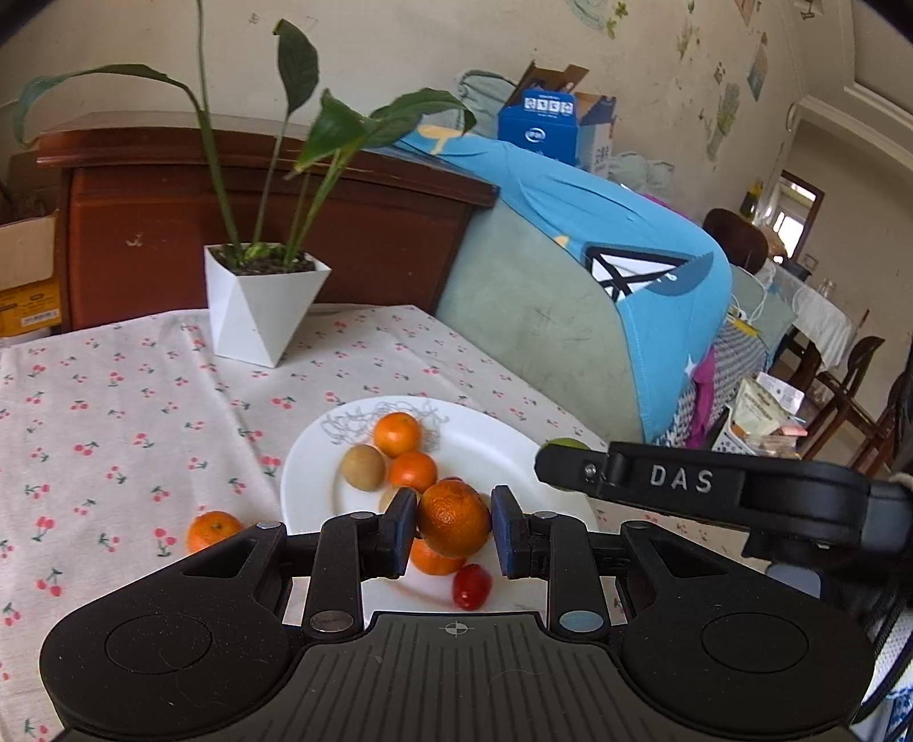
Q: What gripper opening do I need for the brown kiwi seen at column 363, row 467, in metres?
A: about 0.03 metres
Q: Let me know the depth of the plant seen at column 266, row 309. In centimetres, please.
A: about 29 centimetres
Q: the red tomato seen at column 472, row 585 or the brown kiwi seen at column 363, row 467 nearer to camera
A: the red tomato
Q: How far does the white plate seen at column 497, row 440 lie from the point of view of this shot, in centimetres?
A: about 32 centimetres
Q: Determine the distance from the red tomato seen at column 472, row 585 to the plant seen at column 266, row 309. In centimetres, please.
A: about 24 centimetres
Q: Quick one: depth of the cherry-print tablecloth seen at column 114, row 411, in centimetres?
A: about 22 centimetres
